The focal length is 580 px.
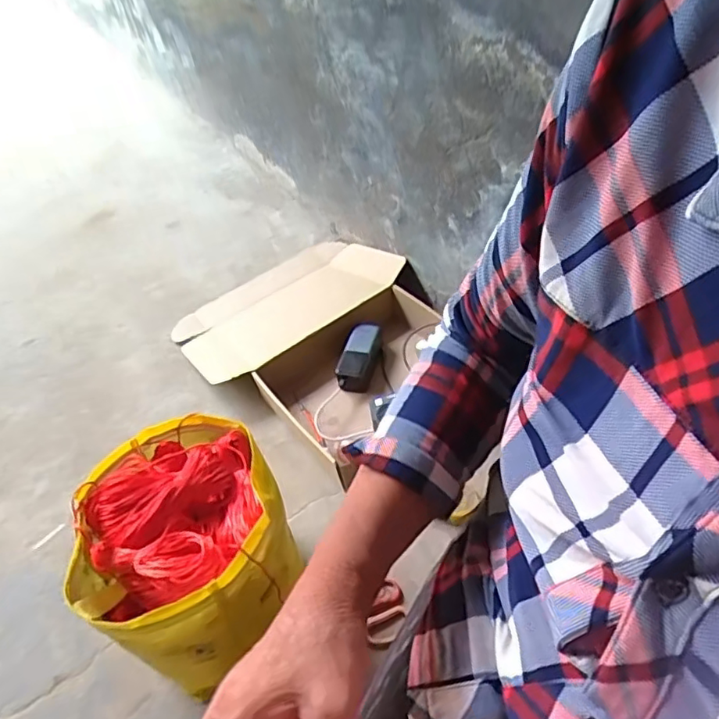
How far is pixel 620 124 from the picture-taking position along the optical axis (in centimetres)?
24.3

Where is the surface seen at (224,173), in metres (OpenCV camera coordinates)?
(-0.350, -0.482, 1.494)

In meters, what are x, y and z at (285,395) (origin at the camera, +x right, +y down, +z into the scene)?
(-0.130, 0.064, 1.013)

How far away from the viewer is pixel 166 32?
5.476 ft

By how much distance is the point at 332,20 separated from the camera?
908mm

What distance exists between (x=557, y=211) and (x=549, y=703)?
9.88 inches

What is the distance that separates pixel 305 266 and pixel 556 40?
75.4 centimetres

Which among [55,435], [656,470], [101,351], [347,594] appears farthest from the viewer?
[101,351]

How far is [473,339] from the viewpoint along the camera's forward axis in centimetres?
40.8

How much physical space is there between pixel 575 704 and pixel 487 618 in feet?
0.276

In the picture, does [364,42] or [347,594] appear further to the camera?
[364,42]

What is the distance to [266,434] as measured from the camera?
3.266ft

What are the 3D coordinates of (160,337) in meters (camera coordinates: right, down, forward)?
(-0.414, -0.046, 1.198)

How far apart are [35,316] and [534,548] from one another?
1.277m

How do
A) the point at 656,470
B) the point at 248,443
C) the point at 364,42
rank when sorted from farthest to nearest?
the point at 364,42, the point at 248,443, the point at 656,470

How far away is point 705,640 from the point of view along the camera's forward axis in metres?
0.232

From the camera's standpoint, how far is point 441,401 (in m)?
0.398

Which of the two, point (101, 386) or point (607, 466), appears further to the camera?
point (101, 386)

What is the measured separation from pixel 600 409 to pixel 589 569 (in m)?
0.079

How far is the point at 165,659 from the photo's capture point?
2.075 ft

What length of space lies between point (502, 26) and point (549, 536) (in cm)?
60.3

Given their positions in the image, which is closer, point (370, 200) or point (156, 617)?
point (156, 617)

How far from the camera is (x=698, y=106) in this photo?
22.1 cm
